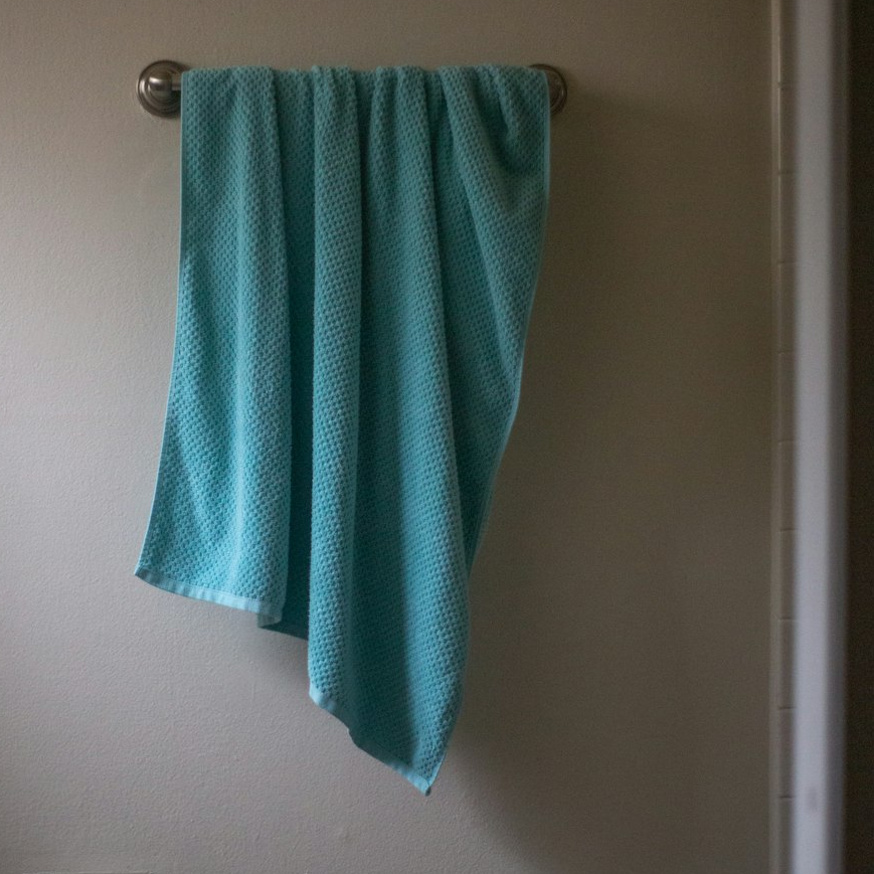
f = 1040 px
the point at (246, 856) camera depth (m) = 1.33
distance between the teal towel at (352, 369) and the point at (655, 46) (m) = 0.59
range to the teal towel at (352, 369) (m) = 1.21
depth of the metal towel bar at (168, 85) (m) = 1.28
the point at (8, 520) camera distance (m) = 1.34
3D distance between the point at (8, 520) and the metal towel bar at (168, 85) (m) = 0.59
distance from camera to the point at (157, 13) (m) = 1.32
